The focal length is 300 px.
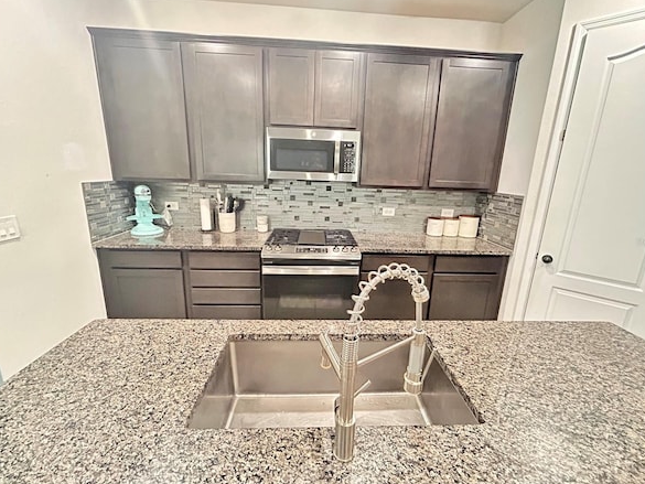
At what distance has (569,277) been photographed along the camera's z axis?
1934mm

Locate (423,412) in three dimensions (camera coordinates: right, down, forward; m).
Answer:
(0.36, 0.60, 1.05)

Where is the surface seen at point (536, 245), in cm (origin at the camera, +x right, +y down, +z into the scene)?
(148, 2, 205)

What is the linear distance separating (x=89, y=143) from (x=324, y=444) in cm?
246

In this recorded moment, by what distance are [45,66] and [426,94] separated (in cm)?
247

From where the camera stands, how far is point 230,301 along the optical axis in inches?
93.2

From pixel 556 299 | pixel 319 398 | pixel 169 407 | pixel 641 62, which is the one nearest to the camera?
pixel 169 407

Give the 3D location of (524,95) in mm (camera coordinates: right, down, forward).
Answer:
(1503, -1092, 2205)

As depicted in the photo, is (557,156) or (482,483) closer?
(482,483)

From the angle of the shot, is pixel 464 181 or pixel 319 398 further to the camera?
pixel 464 181

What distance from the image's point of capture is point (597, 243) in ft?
5.88

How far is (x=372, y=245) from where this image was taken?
2.43 meters

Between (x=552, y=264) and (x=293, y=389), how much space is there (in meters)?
1.93

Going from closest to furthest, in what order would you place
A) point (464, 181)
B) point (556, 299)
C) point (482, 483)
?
1. point (482, 483)
2. point (556, 299)
3. point (464, 181)

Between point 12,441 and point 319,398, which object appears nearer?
point 12,441

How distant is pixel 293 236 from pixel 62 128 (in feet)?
5.43

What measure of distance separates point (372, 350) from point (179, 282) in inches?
69.6

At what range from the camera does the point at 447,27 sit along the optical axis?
2471mm

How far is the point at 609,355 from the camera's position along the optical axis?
3.24ft

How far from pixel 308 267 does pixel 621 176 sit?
6.44 feet

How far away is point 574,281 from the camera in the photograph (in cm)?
192

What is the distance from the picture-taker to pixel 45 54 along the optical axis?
1725mm

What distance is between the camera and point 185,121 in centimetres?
228
